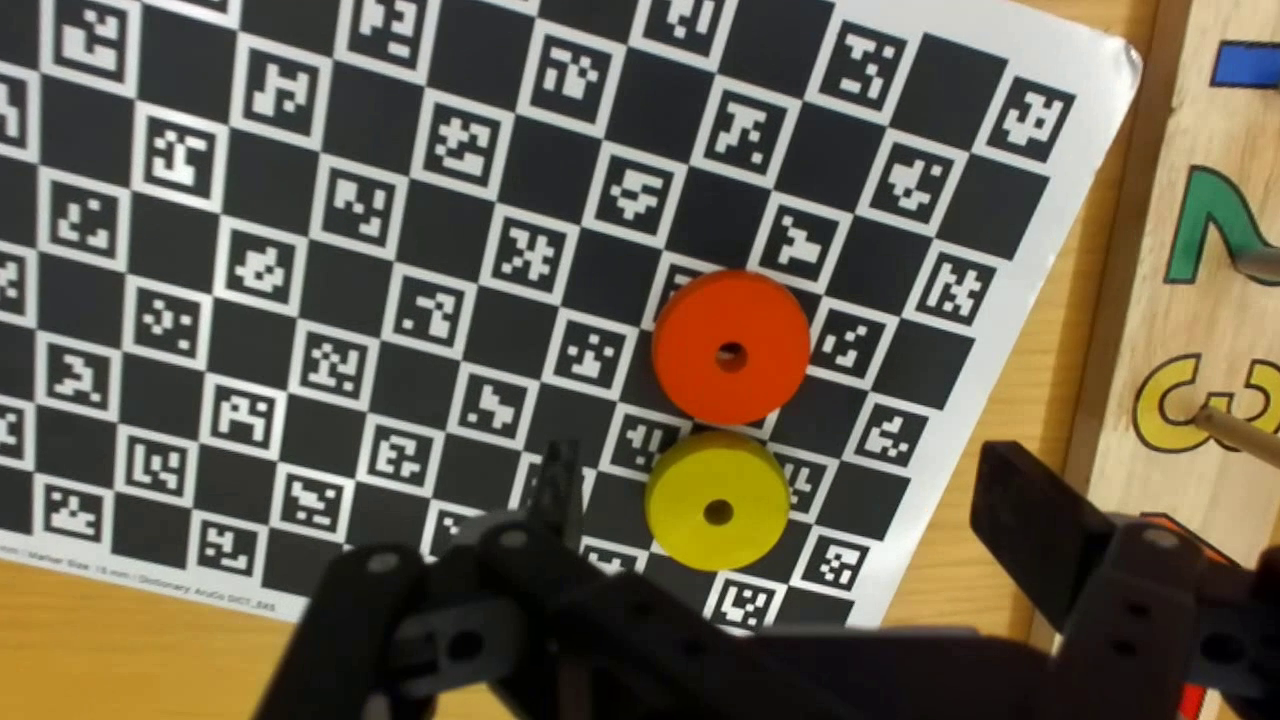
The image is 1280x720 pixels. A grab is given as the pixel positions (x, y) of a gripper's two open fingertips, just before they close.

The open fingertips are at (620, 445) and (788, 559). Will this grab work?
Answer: Yes

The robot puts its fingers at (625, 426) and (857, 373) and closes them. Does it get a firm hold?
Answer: No

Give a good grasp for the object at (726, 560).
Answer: [[604, 513], [826, 471]]

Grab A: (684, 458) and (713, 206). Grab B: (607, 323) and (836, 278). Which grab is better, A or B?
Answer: B

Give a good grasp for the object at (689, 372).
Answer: [[615, 385], [844, 297]]

